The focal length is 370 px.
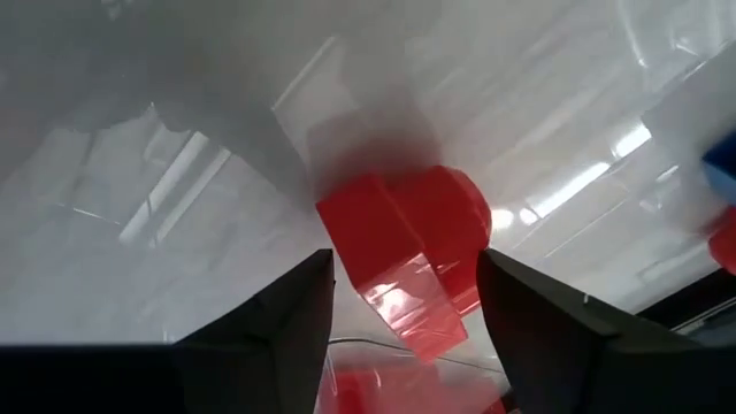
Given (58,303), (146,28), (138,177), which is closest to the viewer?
(146,28)

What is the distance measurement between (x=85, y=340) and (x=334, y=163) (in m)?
0.106

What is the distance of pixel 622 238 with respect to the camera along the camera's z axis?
18.5 centimetres

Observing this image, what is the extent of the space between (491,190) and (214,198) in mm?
91

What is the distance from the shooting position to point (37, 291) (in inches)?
4.21

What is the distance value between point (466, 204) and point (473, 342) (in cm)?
14.7

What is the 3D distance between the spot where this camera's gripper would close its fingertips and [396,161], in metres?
0.032

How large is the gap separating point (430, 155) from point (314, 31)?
0.050m

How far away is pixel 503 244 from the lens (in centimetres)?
15.7

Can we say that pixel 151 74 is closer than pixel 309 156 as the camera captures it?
Yes

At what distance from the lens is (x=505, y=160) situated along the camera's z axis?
123 mm

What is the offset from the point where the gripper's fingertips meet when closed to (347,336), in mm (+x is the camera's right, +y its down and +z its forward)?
(-19, 40, 58)

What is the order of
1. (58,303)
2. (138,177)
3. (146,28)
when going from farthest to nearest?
1. (58,303)
2. (138,177)
3. (146,28)

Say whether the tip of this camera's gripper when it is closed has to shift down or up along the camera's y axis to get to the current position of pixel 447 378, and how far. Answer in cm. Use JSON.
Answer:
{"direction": "down", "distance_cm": 9.6}

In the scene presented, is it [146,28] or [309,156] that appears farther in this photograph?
[309,156]

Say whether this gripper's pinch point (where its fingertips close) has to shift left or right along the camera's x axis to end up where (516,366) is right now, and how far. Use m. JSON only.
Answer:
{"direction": "right", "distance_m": 0.023}

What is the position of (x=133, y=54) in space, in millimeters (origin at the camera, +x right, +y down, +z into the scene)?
(-46, -30, 73)

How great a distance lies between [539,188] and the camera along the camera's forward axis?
0.453 ft

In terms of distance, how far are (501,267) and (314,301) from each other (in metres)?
0.045

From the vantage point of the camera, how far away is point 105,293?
115mm

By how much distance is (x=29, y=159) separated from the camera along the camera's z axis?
0.267 feet

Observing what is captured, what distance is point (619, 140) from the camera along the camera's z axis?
0.434 ft

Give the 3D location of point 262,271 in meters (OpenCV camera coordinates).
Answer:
(-0.036, 0.023, 0.128)

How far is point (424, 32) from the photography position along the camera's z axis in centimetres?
8.6

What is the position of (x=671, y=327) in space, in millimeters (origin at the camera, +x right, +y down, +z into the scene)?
(218, 86, 263)

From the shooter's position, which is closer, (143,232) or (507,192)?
(143,232)

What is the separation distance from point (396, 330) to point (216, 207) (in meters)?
0.062
